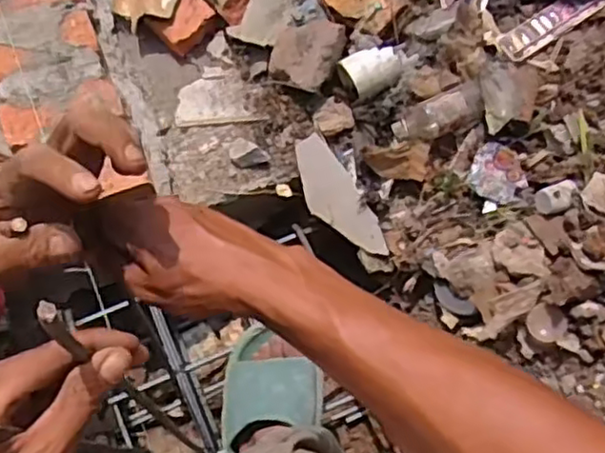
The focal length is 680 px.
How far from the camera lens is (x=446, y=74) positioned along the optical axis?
917 mm

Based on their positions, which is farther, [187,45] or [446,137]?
[187,45]

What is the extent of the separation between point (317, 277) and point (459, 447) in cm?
12.8

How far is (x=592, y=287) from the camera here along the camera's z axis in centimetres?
72.7

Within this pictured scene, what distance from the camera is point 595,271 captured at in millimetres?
733

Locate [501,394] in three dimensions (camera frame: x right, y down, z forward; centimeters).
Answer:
(9.6, 8.1, 32.3)

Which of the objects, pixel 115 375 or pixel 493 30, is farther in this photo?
pixel 493 30

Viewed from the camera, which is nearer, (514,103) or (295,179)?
(514,103)

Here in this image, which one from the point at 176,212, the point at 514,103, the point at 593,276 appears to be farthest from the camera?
the point at 514,103

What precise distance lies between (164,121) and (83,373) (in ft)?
2.168

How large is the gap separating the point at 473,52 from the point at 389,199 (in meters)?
0.223

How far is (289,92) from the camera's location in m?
0.969

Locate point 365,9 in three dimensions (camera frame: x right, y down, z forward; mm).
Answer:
(88, -304, 940)

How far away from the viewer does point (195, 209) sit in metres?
0.436

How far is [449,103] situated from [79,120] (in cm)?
58.7

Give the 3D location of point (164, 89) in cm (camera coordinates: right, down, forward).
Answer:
(-20.1, -20.0, 99.6)

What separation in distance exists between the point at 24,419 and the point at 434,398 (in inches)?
8.27

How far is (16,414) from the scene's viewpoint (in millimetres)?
351

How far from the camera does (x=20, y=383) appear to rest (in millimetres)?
349

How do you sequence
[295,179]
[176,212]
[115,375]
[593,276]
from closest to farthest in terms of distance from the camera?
[115,375] < [176,212] < [593,276] < [295,179]

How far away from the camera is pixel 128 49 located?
1.024m

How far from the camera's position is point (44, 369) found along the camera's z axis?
356 millimetres

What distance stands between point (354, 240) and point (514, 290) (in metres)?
0.228
